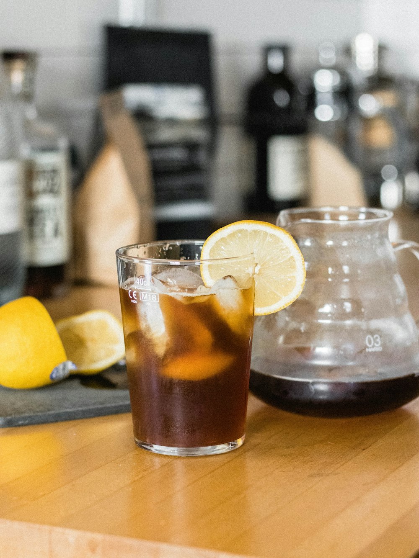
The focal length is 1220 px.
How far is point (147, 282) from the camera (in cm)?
71.1
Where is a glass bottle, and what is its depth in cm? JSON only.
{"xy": [376, 123], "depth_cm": 165.4}
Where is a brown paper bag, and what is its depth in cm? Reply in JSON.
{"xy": [113, 198], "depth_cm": 113.8}
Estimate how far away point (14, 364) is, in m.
0.790
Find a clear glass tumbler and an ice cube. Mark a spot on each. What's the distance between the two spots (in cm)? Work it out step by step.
Clear glass tumbler: pixel (187, 346), depth ≈ 70.4 cm
Ice cube: pixel (231, 303), depth ≈ 71.0 cm
Gap in the image plane ≈ 3.5 cm
Depth gap = 71.0 - 70.4 = 0.6 cm
Total distance = √(gap in the image plane² + depth gap²) = √(3.5² + 0.6²) = 3.6 cm
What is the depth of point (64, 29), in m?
1.284
